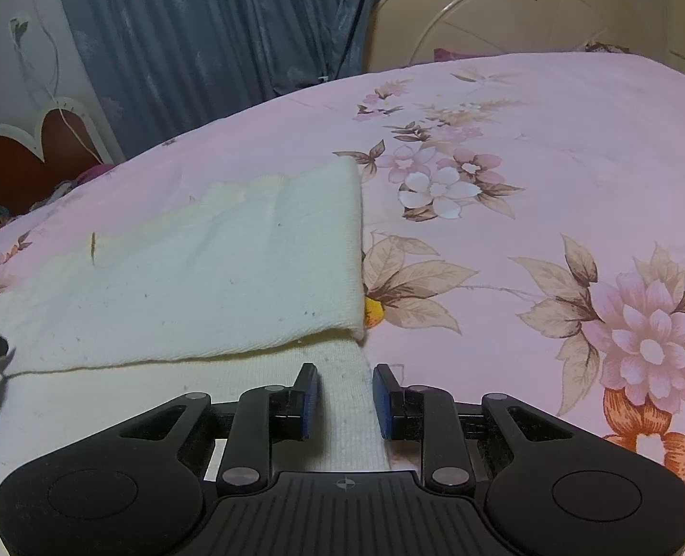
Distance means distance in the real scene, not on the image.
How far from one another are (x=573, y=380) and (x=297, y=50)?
4.939 feet

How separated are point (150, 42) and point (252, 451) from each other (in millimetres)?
1613

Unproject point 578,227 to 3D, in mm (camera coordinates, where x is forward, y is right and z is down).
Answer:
(183, 145, -32)

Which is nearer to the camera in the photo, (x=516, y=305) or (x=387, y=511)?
(x=387, y=511)

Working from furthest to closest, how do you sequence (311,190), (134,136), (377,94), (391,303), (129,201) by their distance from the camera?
(134,136)
(377,94)
(129,201)
(311,190)
(391,303)

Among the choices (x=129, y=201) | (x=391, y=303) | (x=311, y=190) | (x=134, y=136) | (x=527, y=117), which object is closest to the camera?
(x=391, y=303)

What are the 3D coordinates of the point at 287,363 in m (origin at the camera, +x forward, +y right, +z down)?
(0.163, -0.026, 0.040)

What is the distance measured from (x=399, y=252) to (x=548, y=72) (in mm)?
423

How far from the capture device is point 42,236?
1.189 ft

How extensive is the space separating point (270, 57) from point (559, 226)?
1.414 meters

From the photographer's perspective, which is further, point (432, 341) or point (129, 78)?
point (129, 78)

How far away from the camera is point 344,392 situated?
133 millimetres

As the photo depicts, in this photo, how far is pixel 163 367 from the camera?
0.177 metres

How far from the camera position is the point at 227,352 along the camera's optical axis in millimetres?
174

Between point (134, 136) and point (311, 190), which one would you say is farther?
point (134, 136)

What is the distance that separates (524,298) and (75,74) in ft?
6.131

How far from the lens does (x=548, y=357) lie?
0.443 ft

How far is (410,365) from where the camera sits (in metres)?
0.150

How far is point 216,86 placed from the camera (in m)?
1.269

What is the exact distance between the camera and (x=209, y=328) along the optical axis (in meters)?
0.189

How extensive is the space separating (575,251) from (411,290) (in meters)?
0.100

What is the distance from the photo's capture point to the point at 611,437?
10.2 cm

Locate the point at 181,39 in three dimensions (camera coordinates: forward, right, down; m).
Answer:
(1.096, -0.654, -0.972)
